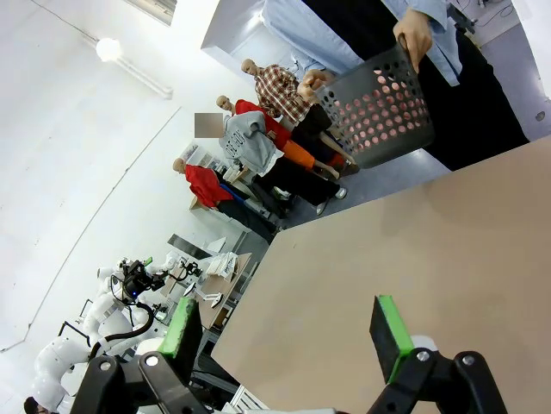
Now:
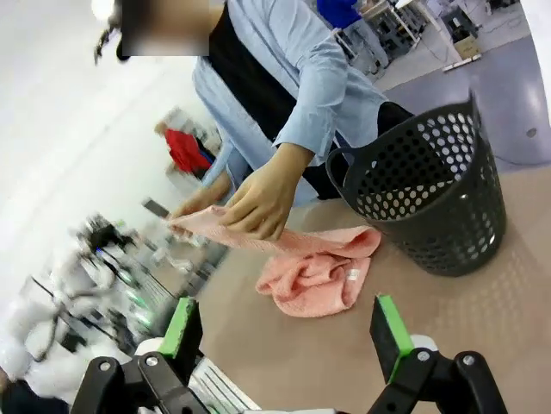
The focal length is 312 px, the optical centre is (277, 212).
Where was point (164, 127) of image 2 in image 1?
[182, 164]
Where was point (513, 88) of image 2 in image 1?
[516, 76]
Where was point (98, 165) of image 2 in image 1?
[121, 207]
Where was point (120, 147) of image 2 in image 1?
[141, 188]
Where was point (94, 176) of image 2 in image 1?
[118, 218]
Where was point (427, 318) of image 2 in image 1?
[442, 310]
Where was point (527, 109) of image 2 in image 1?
[532, 94]
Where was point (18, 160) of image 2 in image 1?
[41, 208]
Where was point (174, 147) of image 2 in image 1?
[194, 182]
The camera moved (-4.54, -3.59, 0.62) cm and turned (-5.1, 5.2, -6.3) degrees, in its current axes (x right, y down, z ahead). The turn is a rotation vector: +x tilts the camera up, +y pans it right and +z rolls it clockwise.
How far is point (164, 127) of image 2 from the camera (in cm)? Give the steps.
Same point in image 1: (182, 164)
Lens distortion: too large to triangulate
Estimated depth ≈ 365.3 cm
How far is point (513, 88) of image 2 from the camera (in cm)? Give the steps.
Same point in image 1: (516, 76)
Lens distortion: too large to triangulate
Estimated depth ≈ 169.4 cm
